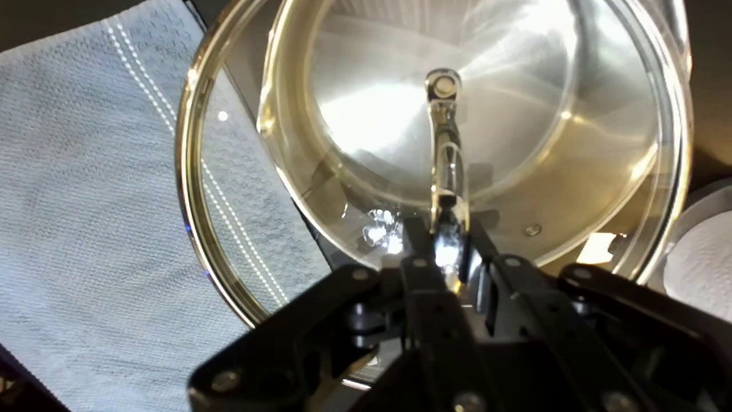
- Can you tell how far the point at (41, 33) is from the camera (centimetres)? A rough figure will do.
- 32 centimetres
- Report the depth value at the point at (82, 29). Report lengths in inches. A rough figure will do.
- 13 inches
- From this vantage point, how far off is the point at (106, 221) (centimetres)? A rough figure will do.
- 38 centimetres
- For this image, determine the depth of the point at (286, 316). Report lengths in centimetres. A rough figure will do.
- 10 centimetres
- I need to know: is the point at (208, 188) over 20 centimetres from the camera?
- yes
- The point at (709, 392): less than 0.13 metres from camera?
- yes
